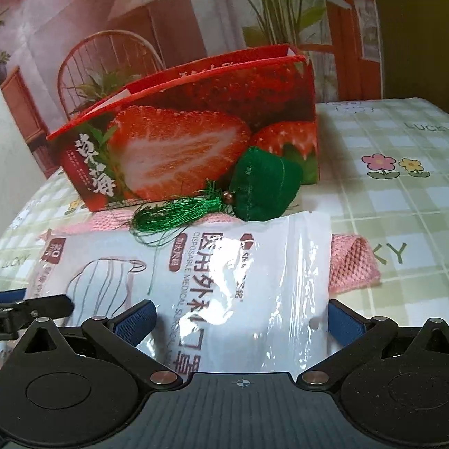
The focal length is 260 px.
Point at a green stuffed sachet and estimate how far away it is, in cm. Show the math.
Location: (266, 181)
Edge pixels: (232, 176), (292, 200)
Size in pixels = √((292 - 232)² + (200 - 176)²) = 65 px
True size ≈ 5.2 cm
Distance from the camera = focal length · true size / size in pixels = 260 · 5.2 / 65 = 20.8 cm
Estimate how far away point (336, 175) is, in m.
0.256
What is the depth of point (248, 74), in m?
0.178
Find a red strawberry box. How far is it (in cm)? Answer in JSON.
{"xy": [178, 128], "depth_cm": 22.1}
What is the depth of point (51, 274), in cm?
19.7
